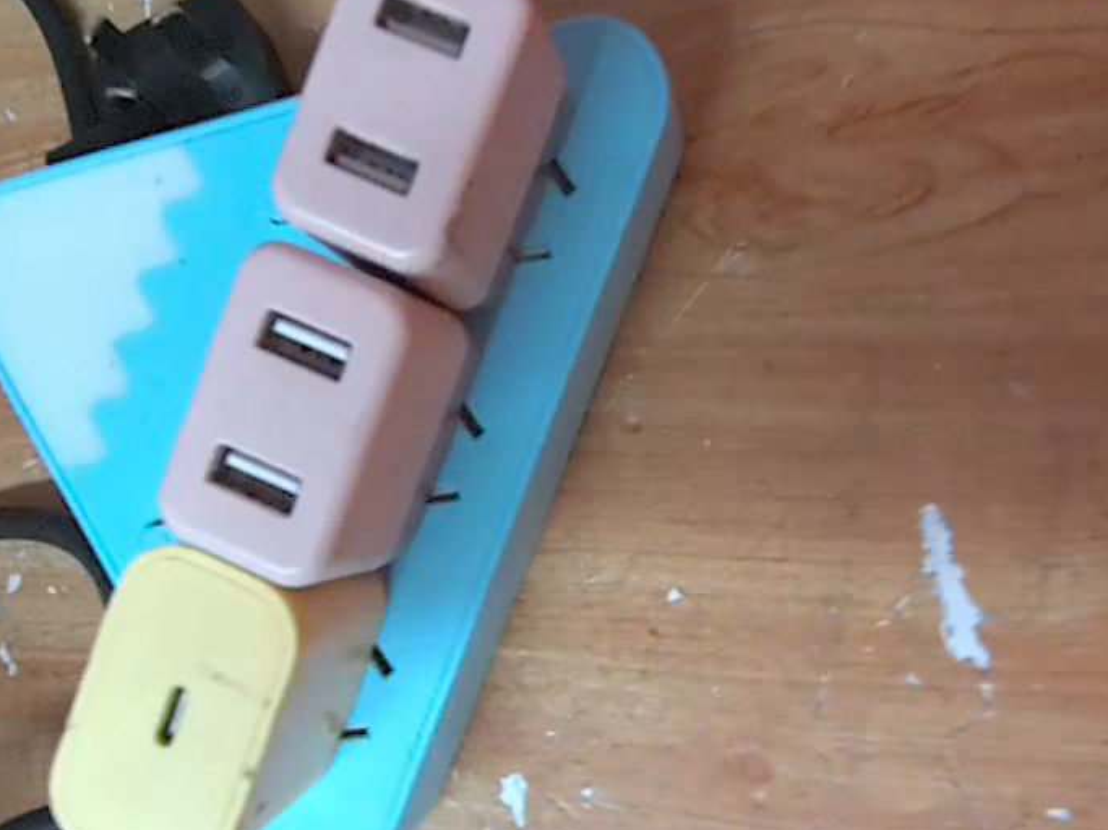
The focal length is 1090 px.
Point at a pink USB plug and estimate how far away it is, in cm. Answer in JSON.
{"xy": [430, 101], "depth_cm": 14.4}
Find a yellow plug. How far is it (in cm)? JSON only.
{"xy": [214, 702], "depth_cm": 14.9}
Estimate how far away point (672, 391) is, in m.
0.211
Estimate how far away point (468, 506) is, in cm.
18.8
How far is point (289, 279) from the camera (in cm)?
14.5
